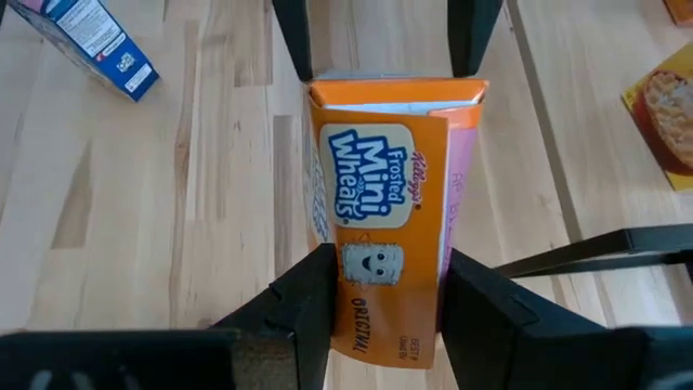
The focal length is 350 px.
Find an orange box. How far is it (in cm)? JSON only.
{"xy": [391, 137], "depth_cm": 7.4}
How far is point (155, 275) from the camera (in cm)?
33.1
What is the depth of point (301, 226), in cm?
35.0
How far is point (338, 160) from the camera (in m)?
0.076
